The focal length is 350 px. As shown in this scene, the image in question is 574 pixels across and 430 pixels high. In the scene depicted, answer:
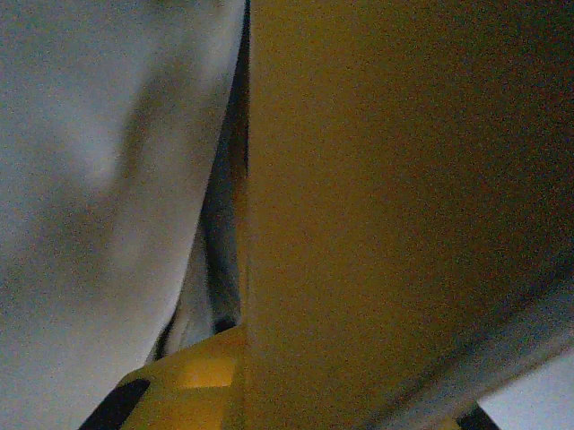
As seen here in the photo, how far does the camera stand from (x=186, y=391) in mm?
60

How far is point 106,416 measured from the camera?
0.054m

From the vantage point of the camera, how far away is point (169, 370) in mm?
67

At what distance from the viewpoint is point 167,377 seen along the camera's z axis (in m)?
0.064

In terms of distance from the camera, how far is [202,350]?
7.4 centimetres

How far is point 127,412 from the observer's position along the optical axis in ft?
0.179

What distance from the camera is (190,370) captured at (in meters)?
0.067

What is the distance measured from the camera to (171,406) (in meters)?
0.056
